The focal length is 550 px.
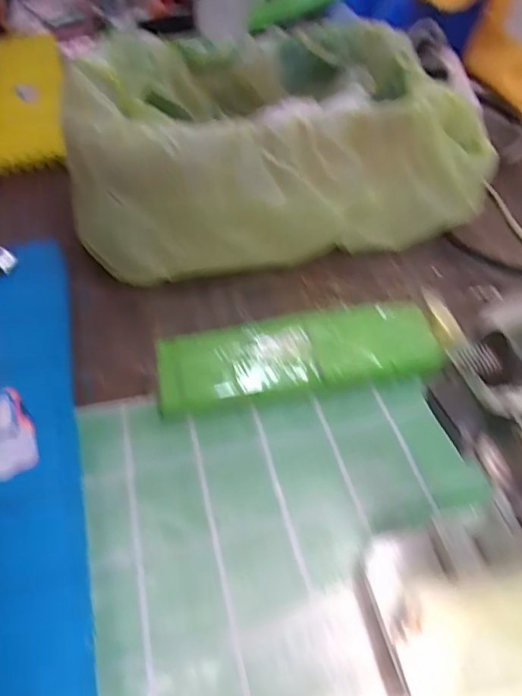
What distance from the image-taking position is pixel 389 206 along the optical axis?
1.289ft

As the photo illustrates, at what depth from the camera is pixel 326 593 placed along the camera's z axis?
263 millimetres

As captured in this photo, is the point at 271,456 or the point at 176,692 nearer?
the point at 176,692

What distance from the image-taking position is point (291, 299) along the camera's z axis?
1.378 feet

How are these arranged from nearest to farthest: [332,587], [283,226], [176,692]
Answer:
[176,692] < [332,587] < [283,226]

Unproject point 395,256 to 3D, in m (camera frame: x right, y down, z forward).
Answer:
(0.101, -0.069, 0.417)

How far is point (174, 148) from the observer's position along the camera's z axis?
351 mm

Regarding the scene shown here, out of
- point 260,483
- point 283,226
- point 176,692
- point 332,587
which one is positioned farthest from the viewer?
point 283,226

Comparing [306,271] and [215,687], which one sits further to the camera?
[306,271]

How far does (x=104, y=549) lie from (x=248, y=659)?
0.280 feet

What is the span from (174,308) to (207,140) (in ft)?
0.385

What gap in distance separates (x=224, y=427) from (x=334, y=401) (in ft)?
0.219

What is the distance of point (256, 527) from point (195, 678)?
0.075 metres

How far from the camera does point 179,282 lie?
15.85 inches

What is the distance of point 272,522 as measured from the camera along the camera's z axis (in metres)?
0.289

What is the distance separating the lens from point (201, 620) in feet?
0.842

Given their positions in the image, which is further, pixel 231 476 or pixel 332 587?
pixel 231 476

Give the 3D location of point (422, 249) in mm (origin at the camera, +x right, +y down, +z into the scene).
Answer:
(121, -74, 415)

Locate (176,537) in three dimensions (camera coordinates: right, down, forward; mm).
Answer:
(-43, 97, 282)

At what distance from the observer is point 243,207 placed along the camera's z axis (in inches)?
14.53

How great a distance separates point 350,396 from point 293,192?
0.143 m

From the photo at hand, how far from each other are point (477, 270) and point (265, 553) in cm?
26.4

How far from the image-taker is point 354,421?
1.053ft
